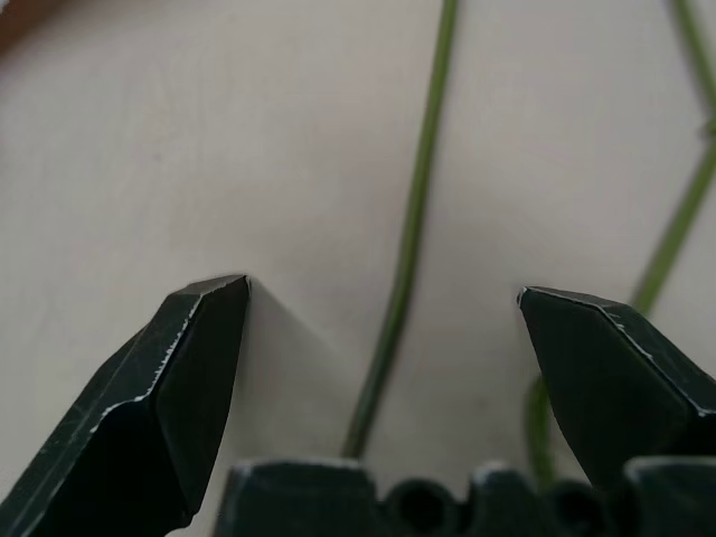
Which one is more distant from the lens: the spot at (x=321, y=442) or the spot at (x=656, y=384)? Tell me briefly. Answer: The spot at (x=321, y=442) is more distant.
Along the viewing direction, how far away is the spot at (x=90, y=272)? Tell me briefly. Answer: Its depth is about 10.5 centimeters.
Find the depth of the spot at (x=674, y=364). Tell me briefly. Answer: I'd estimate 6.3 centimeters.
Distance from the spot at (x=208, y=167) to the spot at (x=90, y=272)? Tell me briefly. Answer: About 3.8 centimeters, straight-line.
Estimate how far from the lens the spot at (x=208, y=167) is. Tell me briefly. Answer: Somewhere near 11.1 centimeters.
